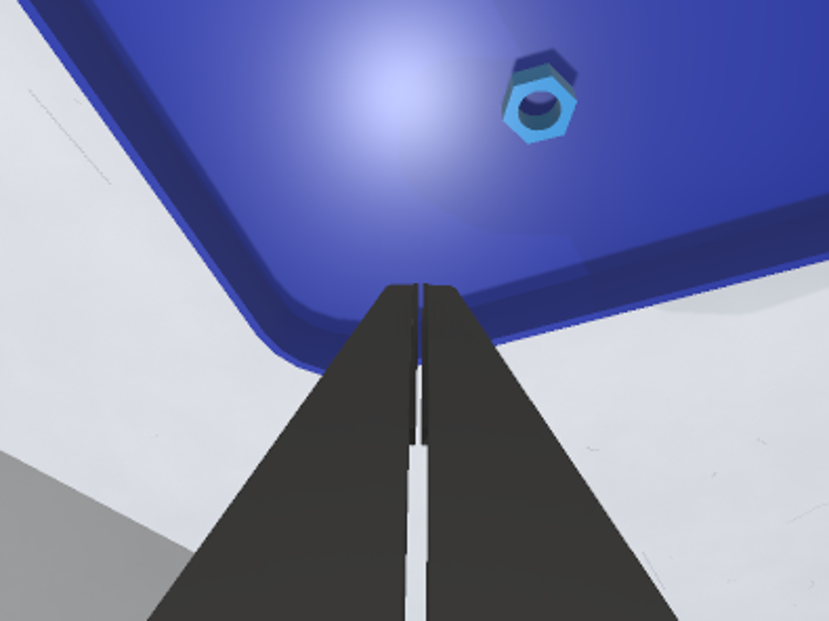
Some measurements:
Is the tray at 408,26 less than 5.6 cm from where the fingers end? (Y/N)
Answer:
N.
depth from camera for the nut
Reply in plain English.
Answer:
Roughly 21.8 cm.
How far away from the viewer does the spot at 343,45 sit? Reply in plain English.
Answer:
Maybe 21.3 cm.
